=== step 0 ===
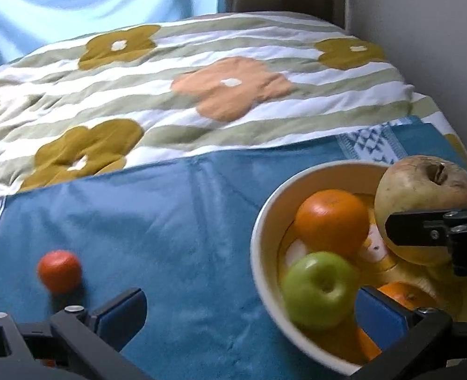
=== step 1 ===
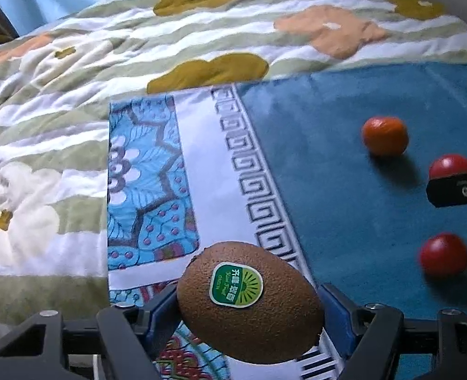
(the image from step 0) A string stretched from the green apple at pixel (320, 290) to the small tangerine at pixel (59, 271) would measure 19.5 cm.
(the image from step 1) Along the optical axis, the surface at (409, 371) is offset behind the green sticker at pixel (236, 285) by 4.0 cm.
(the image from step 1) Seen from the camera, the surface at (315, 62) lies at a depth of 70.9 cm.
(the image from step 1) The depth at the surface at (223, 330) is 11.8 cm.
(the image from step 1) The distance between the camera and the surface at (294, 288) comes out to 12.3 cm.
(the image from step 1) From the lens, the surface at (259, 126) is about 30.2 cm away.
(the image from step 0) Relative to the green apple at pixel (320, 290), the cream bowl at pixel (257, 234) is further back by 5.1 cm.
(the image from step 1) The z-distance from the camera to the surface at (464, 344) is 7.6 cm.
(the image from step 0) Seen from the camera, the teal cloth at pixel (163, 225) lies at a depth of 30.6 cm.
